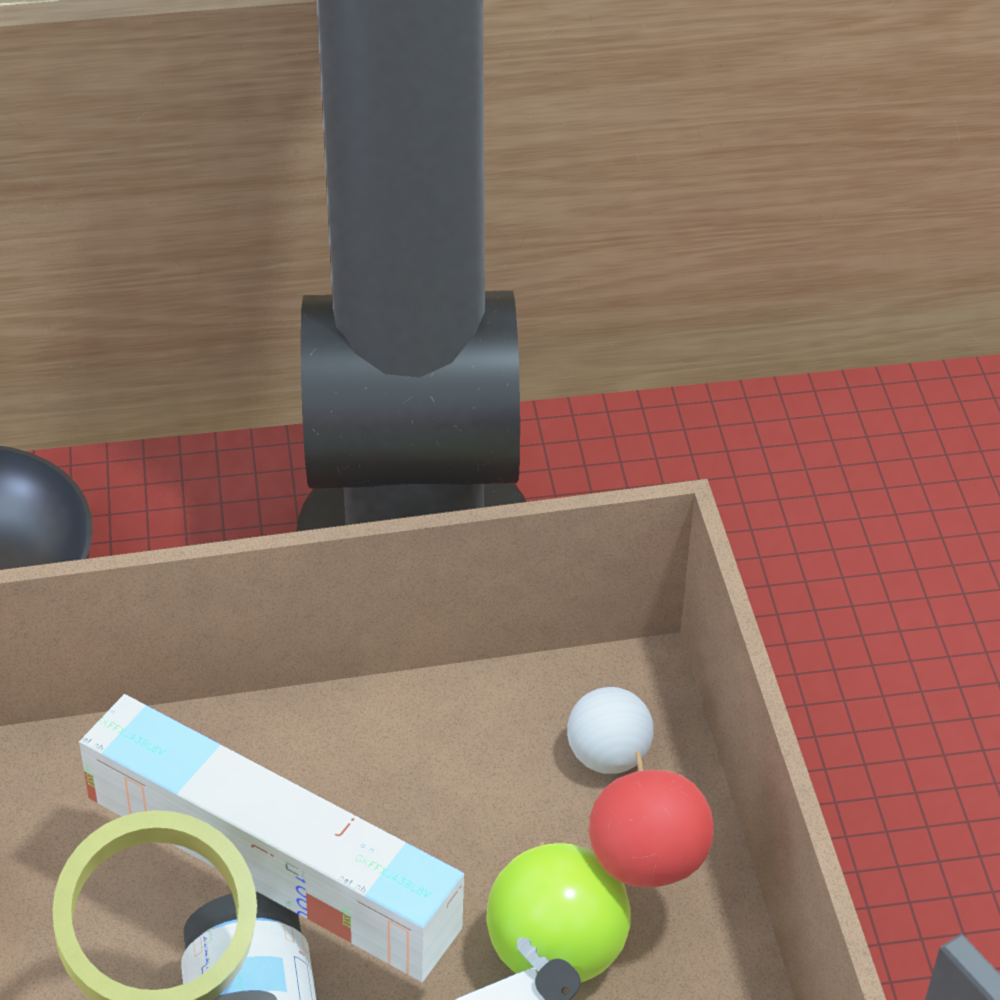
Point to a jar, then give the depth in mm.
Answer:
[267,955], 1068 mm

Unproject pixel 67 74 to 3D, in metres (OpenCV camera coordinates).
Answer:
(-0.241, -0.237, 1.237)

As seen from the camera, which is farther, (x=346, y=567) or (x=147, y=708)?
(x=346, y=567)

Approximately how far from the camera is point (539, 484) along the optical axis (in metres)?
1.37

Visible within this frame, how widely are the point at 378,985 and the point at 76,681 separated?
24.4 cm

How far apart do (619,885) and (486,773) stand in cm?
13.9

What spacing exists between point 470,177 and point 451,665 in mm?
297

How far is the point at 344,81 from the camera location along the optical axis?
107.8 centimetres

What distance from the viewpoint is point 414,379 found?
116.9 cm

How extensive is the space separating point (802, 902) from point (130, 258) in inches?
22.23

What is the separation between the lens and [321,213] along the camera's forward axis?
1.34m

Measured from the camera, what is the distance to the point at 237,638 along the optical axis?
1220 mm

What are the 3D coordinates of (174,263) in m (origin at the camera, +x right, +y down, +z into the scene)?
(-0.197, -0.143, 1.346)

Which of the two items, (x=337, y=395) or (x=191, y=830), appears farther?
(x=337, y=395)

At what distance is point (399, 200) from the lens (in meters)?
1.11

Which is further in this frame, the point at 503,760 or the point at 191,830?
the point at 503,760

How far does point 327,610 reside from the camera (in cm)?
121.7

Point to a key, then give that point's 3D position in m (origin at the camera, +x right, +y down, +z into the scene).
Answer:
[551,973], at (0.025, 0.228, 1.069)

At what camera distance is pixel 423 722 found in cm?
124.1
